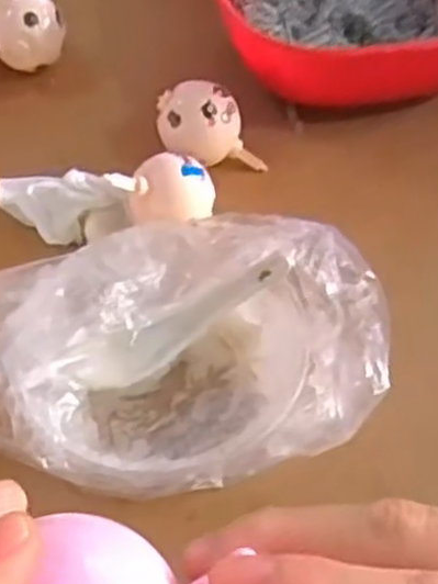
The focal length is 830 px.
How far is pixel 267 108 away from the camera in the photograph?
1.896 ft

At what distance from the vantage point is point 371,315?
413mm

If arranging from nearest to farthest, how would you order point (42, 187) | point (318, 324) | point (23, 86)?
point (318, 324) → point (42, 187) → point (23, 86)

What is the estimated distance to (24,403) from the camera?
0.404 metres

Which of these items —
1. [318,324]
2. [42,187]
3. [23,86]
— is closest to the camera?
[318,324]

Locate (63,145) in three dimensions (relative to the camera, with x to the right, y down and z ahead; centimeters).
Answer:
(-10.2, -9.3, 56.0)

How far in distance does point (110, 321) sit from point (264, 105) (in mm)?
230

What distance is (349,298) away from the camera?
40.7 centimetres

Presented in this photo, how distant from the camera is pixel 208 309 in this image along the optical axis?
17.34 inches

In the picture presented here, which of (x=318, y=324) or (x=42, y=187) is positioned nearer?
(x=318, y=324)

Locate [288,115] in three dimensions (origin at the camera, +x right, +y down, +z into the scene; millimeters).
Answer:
(45, -114, 574)

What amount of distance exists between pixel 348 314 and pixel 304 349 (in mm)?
29

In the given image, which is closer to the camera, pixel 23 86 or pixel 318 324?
pixel 318 324

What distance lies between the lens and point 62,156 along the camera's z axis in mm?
556

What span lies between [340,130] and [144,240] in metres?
0.191

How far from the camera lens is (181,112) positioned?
0.507 m

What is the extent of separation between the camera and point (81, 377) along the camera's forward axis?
425 mm

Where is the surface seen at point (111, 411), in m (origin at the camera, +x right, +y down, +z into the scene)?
(-0.057, 0.064, 0.437)

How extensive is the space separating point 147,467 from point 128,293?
88mm

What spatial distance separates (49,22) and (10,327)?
0.793 ft

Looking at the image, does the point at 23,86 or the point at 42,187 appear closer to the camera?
the point at 42,187

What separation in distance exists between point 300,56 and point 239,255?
155 millimetres

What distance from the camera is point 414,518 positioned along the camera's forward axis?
6.95 inches
